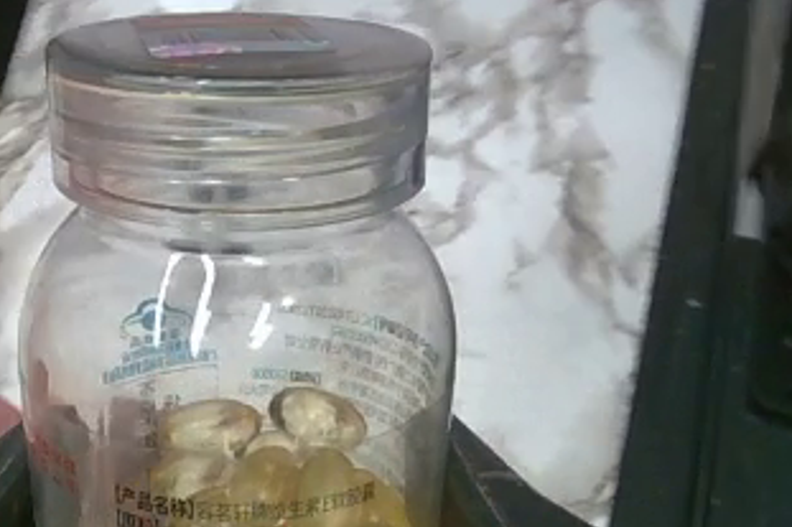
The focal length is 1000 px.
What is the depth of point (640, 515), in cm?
39.1
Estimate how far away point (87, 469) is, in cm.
10.2
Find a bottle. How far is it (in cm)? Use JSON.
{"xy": [235, 342], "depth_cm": 9.5}
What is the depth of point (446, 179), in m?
0.51
